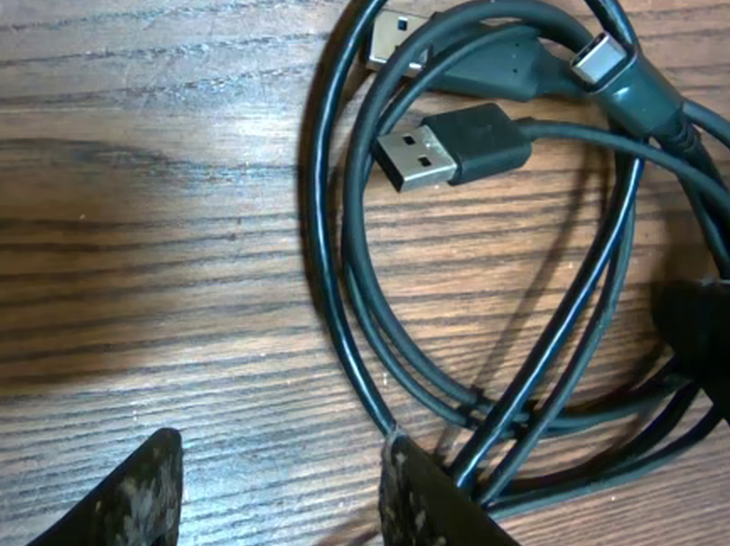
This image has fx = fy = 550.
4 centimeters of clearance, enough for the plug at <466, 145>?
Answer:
Yes.
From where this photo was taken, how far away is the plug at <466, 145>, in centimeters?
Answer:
Roughly 11.8 centimeters.
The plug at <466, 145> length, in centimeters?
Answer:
Roughly 3.3 centimeters.
